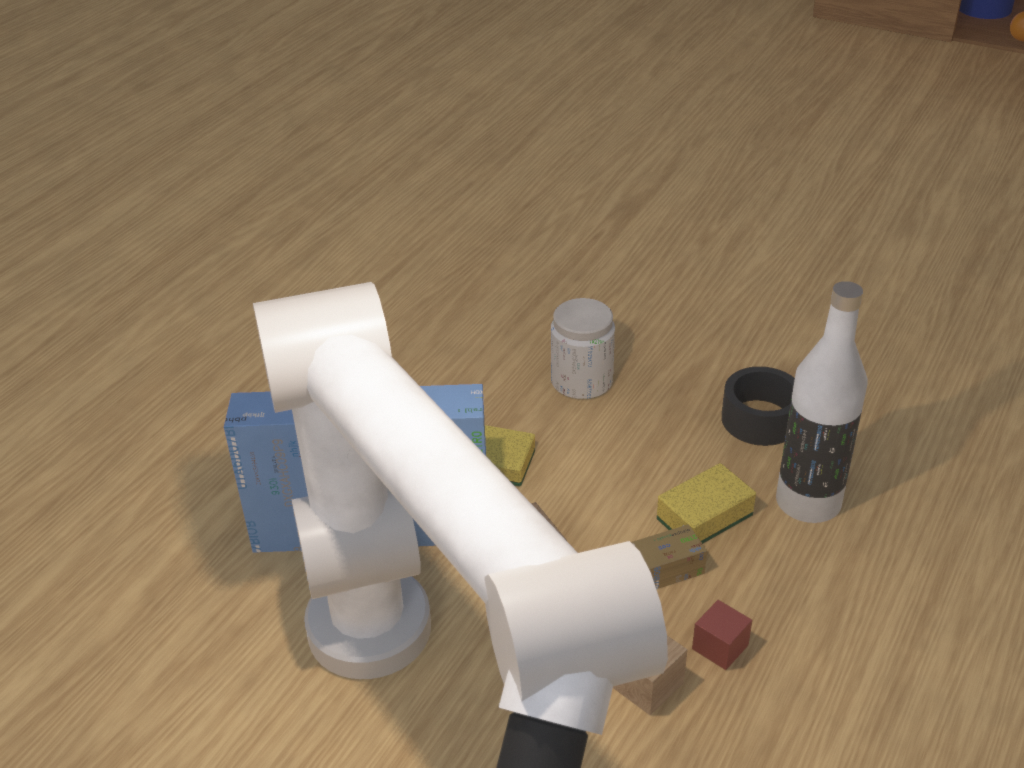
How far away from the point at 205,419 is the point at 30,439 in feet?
0.720

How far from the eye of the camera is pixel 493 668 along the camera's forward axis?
124.8cm

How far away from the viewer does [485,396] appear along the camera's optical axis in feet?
5.202

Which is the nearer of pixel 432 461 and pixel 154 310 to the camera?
pixel 432 461

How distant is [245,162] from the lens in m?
2.084

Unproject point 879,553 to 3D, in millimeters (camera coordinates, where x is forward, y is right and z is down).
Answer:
(1359, 412, 190)

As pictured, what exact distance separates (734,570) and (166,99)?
149.3cm

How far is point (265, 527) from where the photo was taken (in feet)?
4.445

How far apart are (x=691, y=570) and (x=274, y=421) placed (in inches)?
18.85

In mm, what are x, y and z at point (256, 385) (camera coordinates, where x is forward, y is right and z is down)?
(1614, -341, 2)

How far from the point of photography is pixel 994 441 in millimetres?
1497

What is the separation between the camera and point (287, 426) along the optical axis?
1261 millimetres

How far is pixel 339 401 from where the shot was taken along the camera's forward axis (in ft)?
3.337

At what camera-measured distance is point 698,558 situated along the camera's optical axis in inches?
51.93

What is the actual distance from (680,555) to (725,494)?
11.1cm

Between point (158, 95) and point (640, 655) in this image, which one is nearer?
point (640, 655)

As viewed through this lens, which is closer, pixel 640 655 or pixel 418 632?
pixel 640 655
